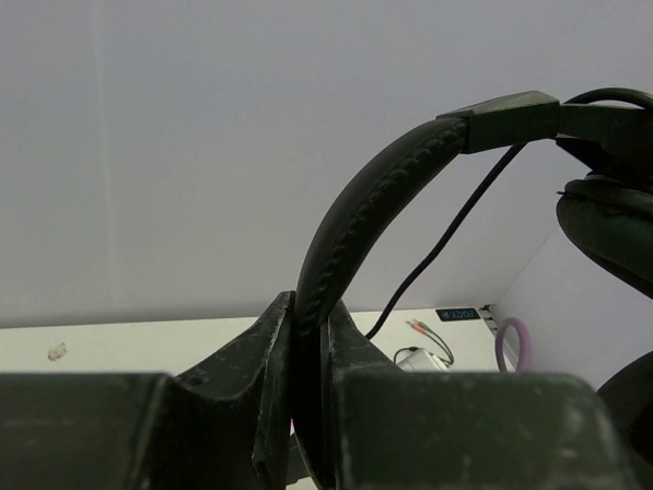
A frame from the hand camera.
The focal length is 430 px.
the surface at <253, 350> depth	93 mm
camera depth of the surface at <641, 56>	639 mm
camera-to-surface at <556, 308> distance	869 mm
estimated depth of the surface at <642, 248>	114 mm
the surface at <458, 241> range from camera	823 mm
